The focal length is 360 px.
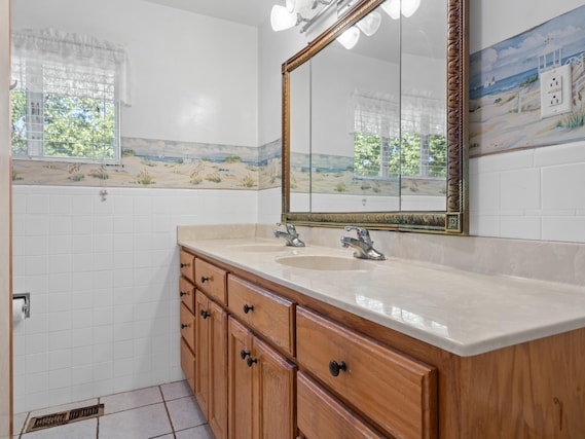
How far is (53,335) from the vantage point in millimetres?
2019

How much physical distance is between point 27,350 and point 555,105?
252 centimetres

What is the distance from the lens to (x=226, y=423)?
1.39 metres

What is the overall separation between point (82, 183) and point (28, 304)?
2.30 feet

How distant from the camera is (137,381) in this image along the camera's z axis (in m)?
2.20

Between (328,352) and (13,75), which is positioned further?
(13,75)

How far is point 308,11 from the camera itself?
6.04 feet

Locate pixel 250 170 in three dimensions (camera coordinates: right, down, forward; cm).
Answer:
(-29, -34, 249)

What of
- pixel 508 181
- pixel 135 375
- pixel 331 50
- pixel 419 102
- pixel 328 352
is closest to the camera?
pixel 328 352

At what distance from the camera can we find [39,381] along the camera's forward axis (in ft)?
6.53

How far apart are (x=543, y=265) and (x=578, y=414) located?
36cm

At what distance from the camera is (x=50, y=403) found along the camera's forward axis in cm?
201

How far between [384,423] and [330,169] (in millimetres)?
1326

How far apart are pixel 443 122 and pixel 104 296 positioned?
2.00 meters

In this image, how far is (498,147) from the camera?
100 cm

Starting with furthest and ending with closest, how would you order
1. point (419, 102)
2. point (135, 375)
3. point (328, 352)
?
point (135, 375) > point (419, 102) > point (328, 352)

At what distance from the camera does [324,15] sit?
1.80 meters

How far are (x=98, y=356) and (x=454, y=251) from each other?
2.03 metres

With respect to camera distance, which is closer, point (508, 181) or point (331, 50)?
point (508, 181)

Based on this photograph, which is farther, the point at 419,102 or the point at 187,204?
the point at 187,204

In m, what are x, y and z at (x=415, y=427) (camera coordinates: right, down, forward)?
(0.19, 0.31, 0.55)

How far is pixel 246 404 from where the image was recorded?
47.4 inches

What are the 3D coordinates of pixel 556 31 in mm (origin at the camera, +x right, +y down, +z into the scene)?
(629, -448, 860)
